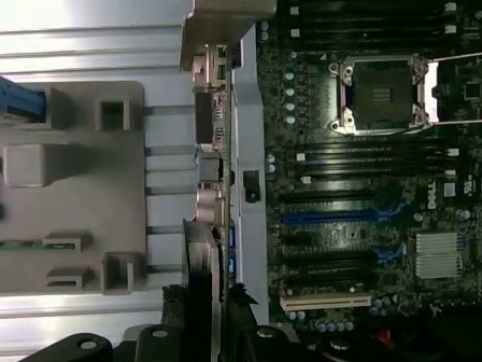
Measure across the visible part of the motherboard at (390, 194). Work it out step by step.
True size ≈ 30.5 cm
Endpoints: (388, 315), (394, 2)
Apparent size = √((394 - 388)² + (315 - 2)²) = 313 px
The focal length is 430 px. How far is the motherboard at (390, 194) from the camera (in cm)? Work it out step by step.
Depth = focal length · true size / apparent size = 430 · 30.5 / 313 = 41.9 cm
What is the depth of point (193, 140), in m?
0.426
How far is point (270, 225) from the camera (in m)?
0.413
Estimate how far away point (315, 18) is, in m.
0.399
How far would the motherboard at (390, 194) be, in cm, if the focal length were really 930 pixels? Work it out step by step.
Depth = focal length · true size / apparent size = 930 · 30.5 / 313 = 90.6 cm
